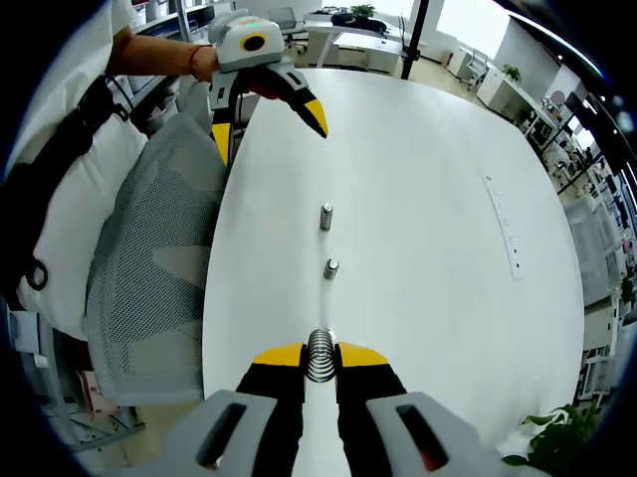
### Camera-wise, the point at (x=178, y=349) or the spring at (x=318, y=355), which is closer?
spring at (x=318, y=355)

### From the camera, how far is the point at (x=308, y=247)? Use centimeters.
30.5

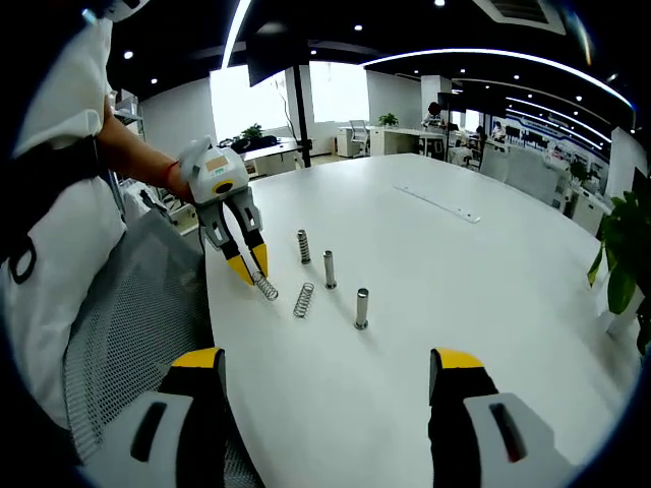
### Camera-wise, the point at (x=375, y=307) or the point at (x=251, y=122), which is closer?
point at (x=375, y=307)

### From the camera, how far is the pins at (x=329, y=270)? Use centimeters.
29.0

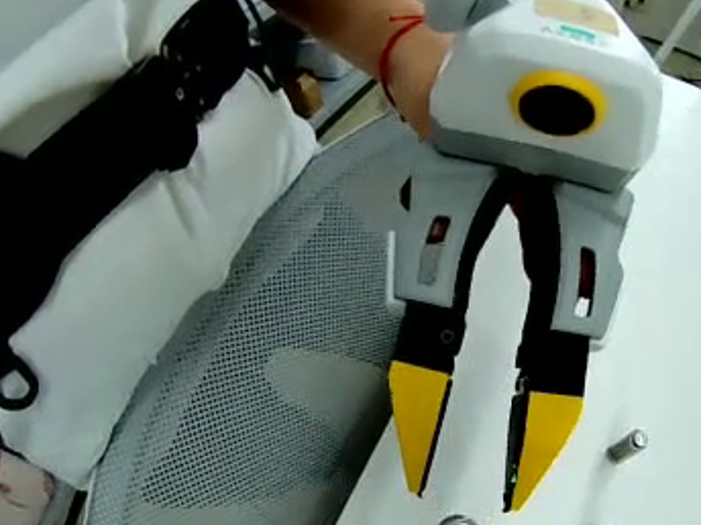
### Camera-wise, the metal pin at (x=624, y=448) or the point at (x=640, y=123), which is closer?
point at (x=640, y=123)

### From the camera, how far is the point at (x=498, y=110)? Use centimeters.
12.4

